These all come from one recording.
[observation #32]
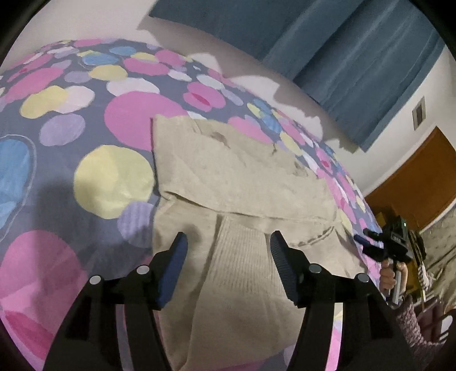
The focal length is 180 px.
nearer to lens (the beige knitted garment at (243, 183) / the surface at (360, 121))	beige knitted garment at (243, 183)
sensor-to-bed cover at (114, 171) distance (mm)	163
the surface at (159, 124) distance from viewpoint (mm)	244
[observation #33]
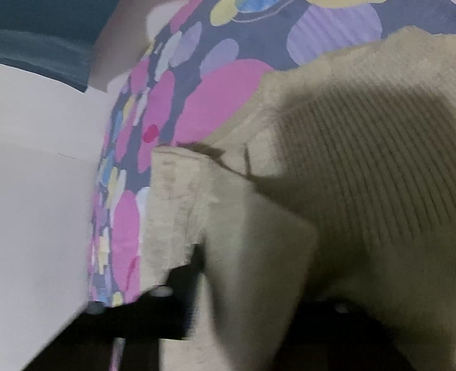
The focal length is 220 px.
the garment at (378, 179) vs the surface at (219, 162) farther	surface at (219, 162)
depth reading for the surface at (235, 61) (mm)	180
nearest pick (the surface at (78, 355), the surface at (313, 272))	surface at (78, 355)
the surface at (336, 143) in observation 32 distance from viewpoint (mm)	1089
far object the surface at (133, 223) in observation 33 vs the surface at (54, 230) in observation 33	surface at (54, 230) in observation 33
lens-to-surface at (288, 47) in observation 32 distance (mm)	470
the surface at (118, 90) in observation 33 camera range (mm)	611
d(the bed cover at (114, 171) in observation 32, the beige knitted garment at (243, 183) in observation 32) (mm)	184
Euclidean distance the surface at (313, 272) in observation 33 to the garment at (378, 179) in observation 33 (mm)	48
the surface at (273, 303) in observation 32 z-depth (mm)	150
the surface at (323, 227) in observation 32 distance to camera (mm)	332
